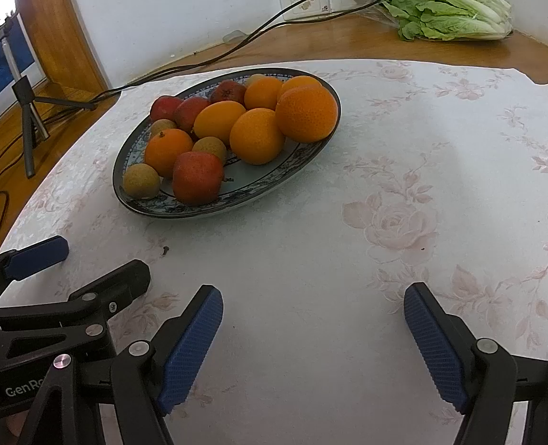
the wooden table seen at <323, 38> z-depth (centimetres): 34.7
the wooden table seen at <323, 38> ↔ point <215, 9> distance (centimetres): 19.9
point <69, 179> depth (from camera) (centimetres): 25.3
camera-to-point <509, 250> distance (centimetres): 11.2
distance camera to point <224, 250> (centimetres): 15.5
